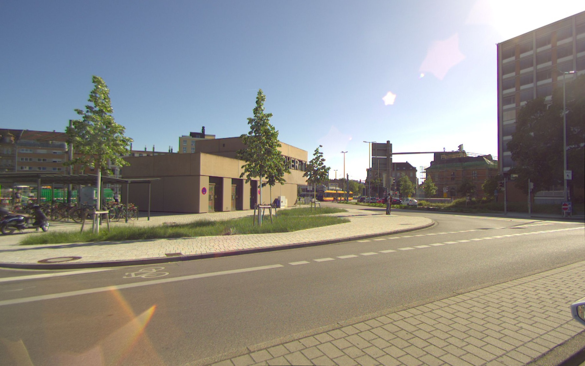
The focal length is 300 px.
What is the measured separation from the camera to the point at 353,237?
1042cm

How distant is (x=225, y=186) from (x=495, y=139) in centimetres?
7390

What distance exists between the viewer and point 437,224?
15.2 meters

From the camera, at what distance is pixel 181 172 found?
23866 mm

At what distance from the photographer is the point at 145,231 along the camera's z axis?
11185 millimetres

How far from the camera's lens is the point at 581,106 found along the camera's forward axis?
3861 centimetres

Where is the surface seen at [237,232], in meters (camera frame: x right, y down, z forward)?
(-2.16, 1.74, 11.39)

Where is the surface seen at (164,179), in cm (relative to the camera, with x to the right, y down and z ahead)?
(-1075, -43, 2470)

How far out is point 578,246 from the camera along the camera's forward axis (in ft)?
26.7

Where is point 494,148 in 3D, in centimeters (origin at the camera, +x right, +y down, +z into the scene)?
(4926, -872, 7379)

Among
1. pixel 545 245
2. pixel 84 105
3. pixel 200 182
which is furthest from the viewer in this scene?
pixel 200 182

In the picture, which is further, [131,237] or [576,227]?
[576,227]

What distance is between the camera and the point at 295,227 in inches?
508

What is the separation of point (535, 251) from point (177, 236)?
413 inches

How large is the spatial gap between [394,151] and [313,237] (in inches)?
755

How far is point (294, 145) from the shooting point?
1561 inches

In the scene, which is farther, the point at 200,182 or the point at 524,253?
the point at 200,182

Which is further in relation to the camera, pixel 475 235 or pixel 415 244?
pixel 475 235

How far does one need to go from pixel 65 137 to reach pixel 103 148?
202 centimetres

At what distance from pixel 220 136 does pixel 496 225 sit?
89.8ft

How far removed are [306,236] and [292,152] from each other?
29.8m

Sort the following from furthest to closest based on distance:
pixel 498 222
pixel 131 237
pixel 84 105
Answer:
pixel 498 222
pixel 84 105
pixel 131 237

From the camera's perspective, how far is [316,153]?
26.8m
